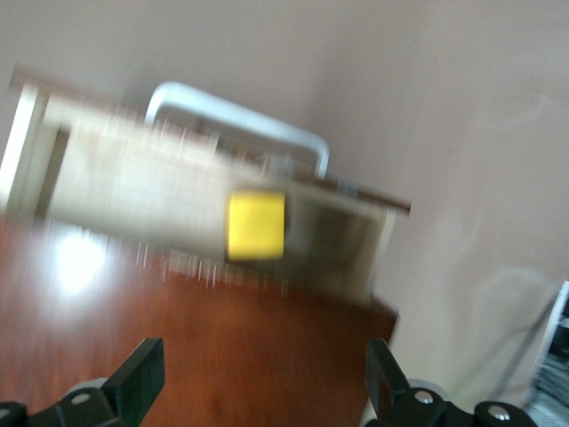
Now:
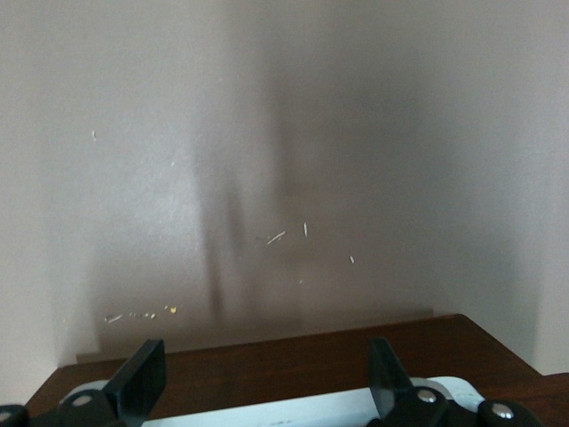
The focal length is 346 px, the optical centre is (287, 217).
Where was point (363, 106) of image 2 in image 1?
[304, 119]
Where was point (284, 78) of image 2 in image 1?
[269, 87]
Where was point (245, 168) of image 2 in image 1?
[231, 123]
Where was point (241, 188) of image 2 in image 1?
[224, 133]
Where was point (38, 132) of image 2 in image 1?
[128, 54]
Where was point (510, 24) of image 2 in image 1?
[388, 113]
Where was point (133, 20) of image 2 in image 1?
[205, 25]
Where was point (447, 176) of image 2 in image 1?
[336, 175]
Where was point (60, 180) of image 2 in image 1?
[127, 84]
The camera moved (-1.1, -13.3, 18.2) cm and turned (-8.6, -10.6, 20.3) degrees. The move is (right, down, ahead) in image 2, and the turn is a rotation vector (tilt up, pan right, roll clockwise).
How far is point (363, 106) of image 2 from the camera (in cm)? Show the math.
Same point in image 1: (304, 119)
Lens distortion: small
Without the rotation = (304, 119) rotated by (8.6, 10.6, -20.3) degrees = (323, 47)
Parallax in y = 47 - 106 = -59 px
Pixels from centre = 47 - 217 = -170 px
Depth = (focal length * move down - pixels from centre * move ahead) / parallax = (346 * (-13.3) - (-170) * 18.2) / (-59) = (-4601.8 - (-3094)) / (-59) = -1507.8 / (-59) = 25.6 cm
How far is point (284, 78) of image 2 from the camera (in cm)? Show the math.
Same point in image 1: (269, 87)
Lens distortion: small
Without the rotation = (269, 87) rotated by (8.6, 10.6, -20.3) degrees = (276, 30)
Parallax in y = 30 - 78 = -48 px
Pixels from centre = 30 - 217 = -187 px
Depth = (focal length * move down - pixels from centre * move ahead) / parallax = (346 * (-13.3) - (-187) * 18.2) / (-48) = (-4601.8 - (-3403.4)) / (-48) = -1198.4 / (-48) = 25.0 cm
